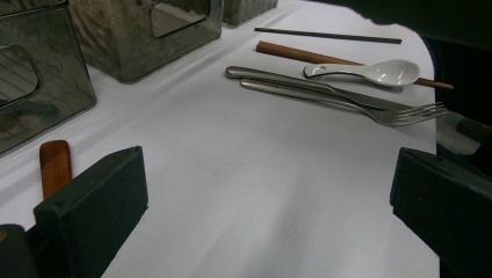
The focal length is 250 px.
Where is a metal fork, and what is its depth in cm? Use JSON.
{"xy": [360, 107], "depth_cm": 25.0}
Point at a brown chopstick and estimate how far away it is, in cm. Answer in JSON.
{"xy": [301, 55], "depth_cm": 30.9}
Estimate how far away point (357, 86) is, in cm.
28.6
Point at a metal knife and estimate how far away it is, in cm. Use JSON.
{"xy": [290, 81], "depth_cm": 26.1}
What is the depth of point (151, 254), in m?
0.13
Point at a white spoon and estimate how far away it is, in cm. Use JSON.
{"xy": [377, 71], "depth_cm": 29.0}
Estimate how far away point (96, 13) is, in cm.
19.1
